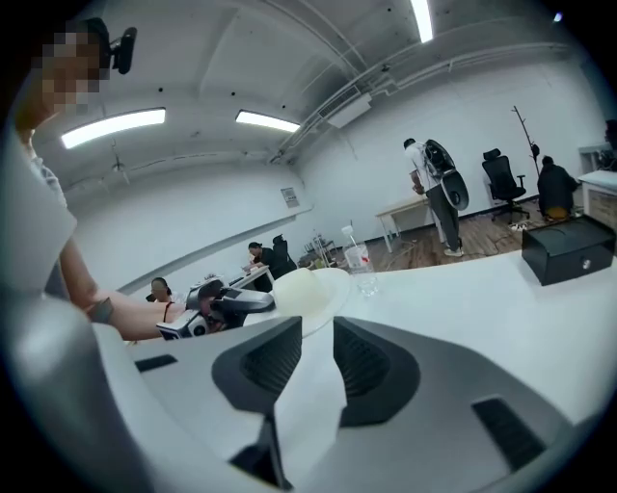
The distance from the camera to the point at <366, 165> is 277.1 cm.
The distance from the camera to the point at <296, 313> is 15.2 cm.
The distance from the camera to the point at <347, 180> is 316.0 cm.
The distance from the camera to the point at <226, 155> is 233.4 cm.
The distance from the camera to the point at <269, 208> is 310.9 cm.
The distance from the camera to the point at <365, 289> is 41.9 cm.
